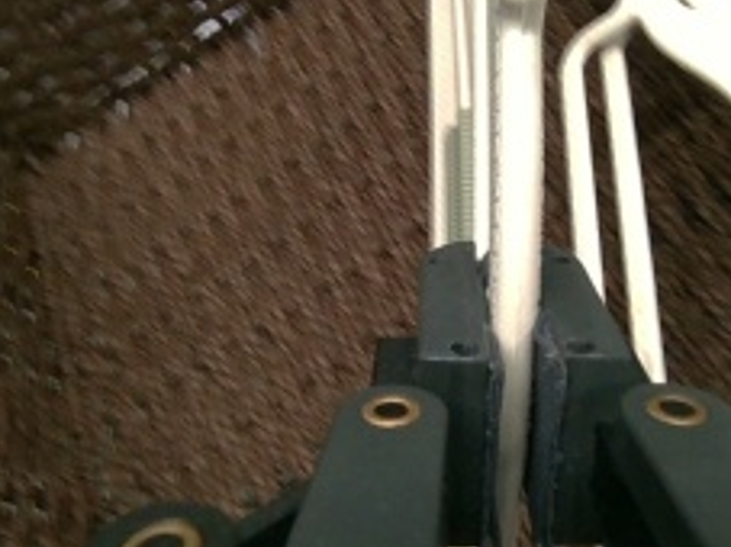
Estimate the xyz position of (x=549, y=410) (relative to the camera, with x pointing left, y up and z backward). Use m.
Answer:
(-0.021, -0.015, -0.078)

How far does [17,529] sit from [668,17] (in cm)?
19.8

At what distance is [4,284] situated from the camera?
246 millimetres

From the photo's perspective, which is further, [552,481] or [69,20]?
[69,20]

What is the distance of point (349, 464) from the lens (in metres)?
0.06

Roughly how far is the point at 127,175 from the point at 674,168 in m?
0.20

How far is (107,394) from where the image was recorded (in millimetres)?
244

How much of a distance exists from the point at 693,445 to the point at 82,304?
0.24m

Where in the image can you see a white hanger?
[513, 149]

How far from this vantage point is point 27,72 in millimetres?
278

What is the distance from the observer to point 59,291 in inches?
10.58

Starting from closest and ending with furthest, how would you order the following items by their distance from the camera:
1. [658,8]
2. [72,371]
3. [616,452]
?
[616,452], [658,8], [72,371]

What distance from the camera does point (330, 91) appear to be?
269 millimetres

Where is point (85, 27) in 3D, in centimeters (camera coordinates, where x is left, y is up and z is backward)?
(10.6, 9.4, -27.4)

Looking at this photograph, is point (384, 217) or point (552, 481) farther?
point (384, 217)

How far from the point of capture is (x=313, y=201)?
0.823 ft

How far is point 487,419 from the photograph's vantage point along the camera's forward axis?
0.258 feet

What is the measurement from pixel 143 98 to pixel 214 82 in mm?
32
